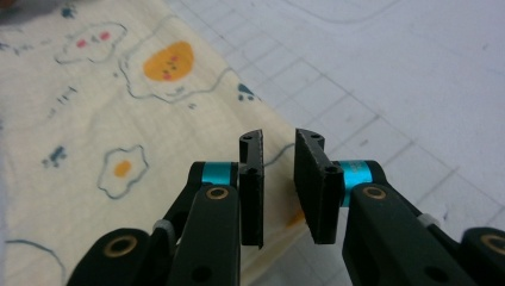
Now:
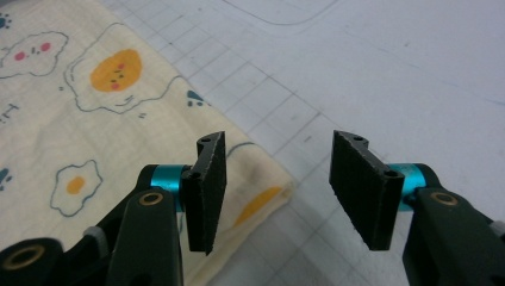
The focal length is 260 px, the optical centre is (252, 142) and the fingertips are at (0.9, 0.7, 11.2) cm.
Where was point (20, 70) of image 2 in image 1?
[81, 56]
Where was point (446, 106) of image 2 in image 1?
out of view
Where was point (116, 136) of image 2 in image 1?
[164, 124]
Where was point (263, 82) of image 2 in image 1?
[317, 80]
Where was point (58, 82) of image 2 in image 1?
[114, 69]
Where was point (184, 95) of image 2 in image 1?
[234, 89]
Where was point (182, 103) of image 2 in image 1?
[233, 96]
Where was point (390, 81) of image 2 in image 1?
[462, 86]
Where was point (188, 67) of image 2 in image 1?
[239, 61]
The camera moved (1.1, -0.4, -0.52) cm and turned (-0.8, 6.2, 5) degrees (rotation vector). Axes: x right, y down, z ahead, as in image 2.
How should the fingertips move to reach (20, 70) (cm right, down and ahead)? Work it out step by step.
In image 1: (81, 56)
Lens distortion: small
Corrected for the turn = (81, 56) rotated by (0.8, -6.2, -5) degrees = (29, 62)
Parallax in x = 29 - 20 = 9 px, too small to triangulate
Depth ≈ 19.6 cm
Right of the camera = (x - centre x) * depth / focal length = (20 - 252) * 19.6 / 260 = -17.5 cm
Down from the camera = (y - centre y) * depth / focal length = (70 - 142) * 19.6 / 260 = -5.4 cm
From the fingertips = (right, down, depth) - fingertips = (-17.5, -5.4, 19.6) - (0.9, 0.7, 11.2) = (-18.4, -6.1, 8.4) cm
Between the fingers? no
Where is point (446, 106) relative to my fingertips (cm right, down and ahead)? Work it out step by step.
In image 1: out of view, so can't triangulate
Depth ≈ 13.0 cm
Right of the camera = (x - centre x) * depth / focal length = (446 - 252) * 13.0 / 260 = 9.7 cm
Down from the camera = (y - centre y) * depth / focal length = (106 - 142) * 13.0 / 260 = -1.8 cm
From the fingertips = (right, down, depth) - fingertips = (9.7, -1.8, 13.0) - (0.9, 0.7, 11.2) = (8.8, -2.5, 1.8) cm
Between the fingers? no
